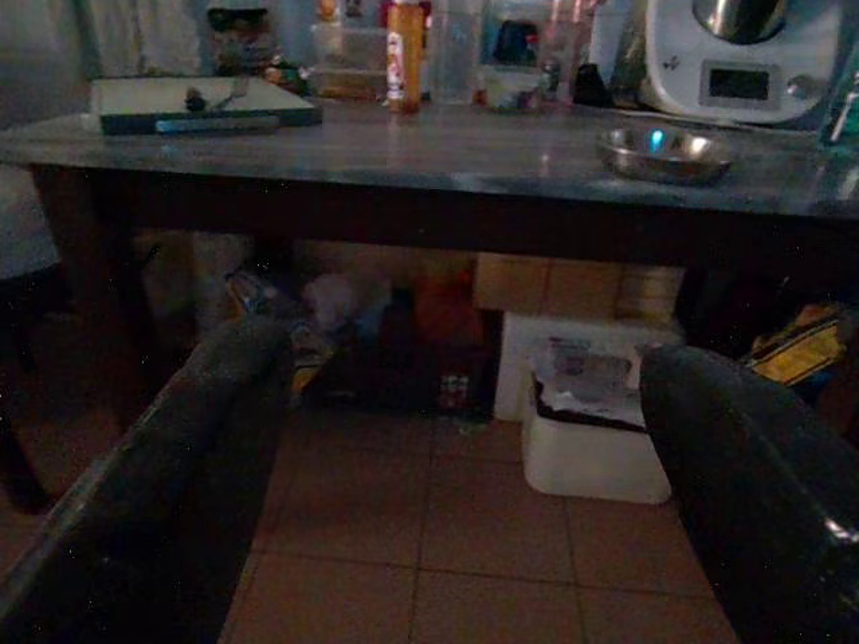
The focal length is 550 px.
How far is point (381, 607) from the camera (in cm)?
87.5
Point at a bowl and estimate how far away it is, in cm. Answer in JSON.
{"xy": [693, 164], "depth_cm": 52.1}
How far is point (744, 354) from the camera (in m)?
1.034
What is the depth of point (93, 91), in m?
0.740
